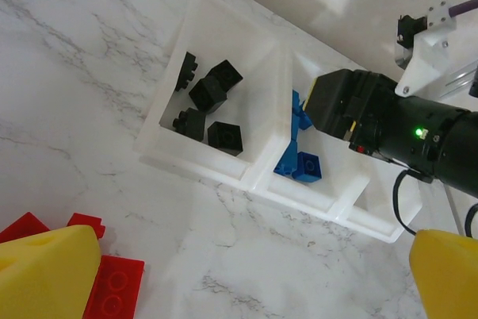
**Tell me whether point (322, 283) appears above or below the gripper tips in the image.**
Below.

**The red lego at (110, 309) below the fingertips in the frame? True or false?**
True.

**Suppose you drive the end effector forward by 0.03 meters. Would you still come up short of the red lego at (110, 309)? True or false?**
True.

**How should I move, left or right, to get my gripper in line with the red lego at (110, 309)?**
Left.

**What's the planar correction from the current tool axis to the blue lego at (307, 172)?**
Right: 0.066 meters, down: 0.147 meters.

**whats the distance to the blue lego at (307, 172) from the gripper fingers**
0.303 meters.

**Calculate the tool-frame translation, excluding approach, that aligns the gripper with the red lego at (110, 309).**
Left: 0.100 meters, down: 0.131 meters.

